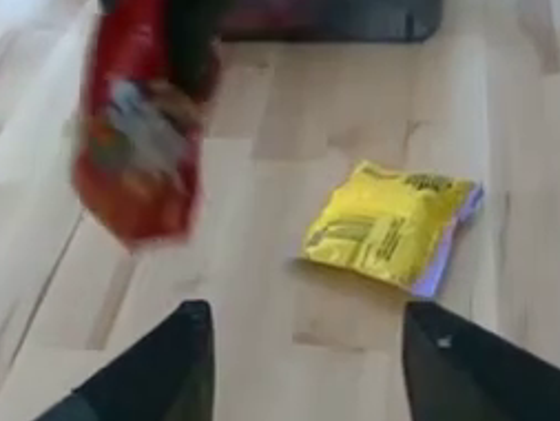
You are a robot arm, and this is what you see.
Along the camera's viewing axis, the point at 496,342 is 4 inches out.
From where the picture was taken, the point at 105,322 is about 14 inches away.
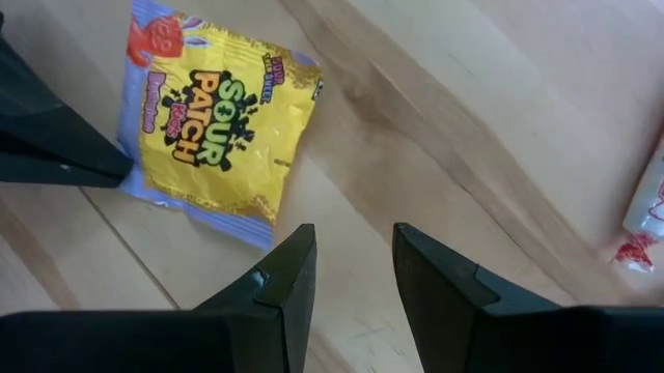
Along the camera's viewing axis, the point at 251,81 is 5 inches out.
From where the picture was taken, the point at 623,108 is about 5 inches away.
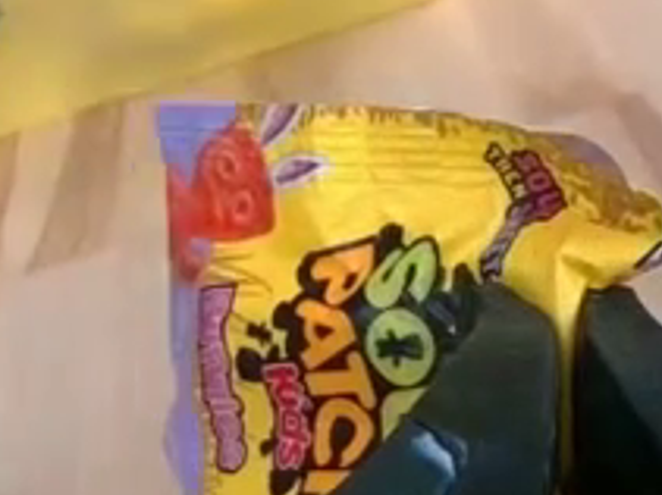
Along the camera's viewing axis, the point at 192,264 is 5 inches out.
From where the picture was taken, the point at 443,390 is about 3 inches away.
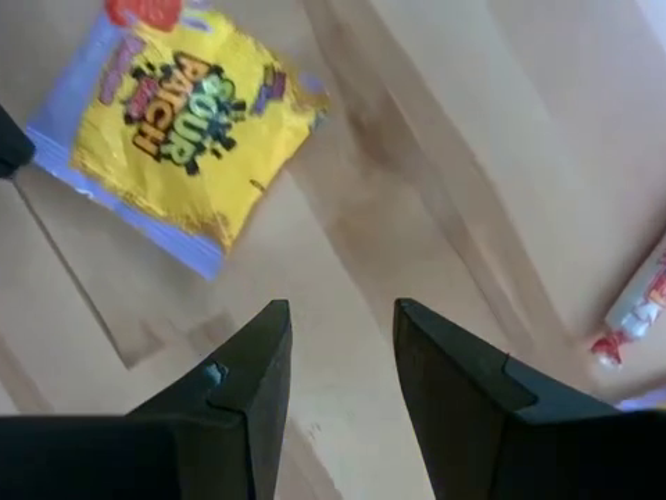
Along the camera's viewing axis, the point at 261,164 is 6 inches out.
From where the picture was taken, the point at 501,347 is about 6 inches away.
